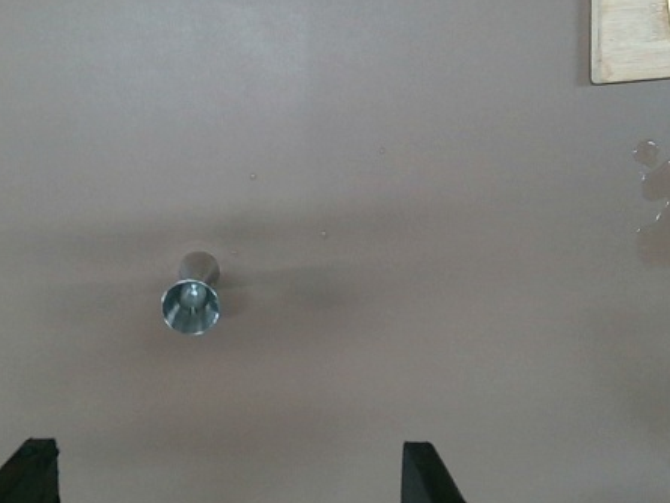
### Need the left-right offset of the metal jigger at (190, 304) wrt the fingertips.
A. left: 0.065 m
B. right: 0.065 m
A

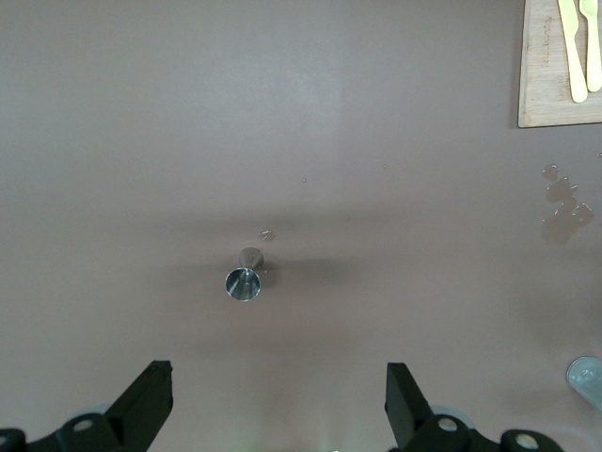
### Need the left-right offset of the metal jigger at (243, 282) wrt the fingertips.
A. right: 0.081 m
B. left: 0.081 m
B

